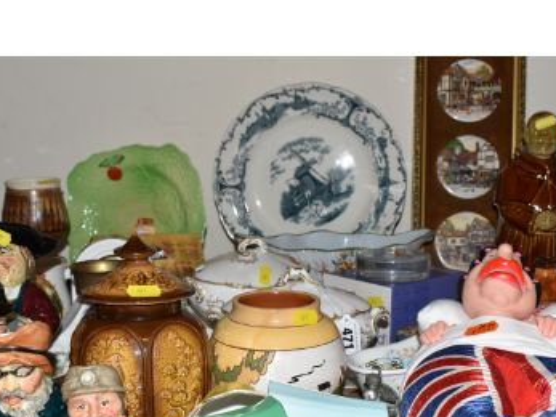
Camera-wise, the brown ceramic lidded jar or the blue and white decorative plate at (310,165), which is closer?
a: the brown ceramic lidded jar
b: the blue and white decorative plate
a

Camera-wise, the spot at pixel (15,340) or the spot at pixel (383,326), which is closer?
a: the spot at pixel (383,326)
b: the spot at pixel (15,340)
b

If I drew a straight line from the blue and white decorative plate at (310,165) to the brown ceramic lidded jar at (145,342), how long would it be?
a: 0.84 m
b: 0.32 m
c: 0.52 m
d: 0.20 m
c

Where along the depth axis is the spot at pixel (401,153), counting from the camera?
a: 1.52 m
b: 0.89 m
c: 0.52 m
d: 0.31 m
a

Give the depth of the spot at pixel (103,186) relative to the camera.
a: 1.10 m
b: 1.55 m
b

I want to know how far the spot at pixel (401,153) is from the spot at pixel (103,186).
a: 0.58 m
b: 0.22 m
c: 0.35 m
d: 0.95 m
c

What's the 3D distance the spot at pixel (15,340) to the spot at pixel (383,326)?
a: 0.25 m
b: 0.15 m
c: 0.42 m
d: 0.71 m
c

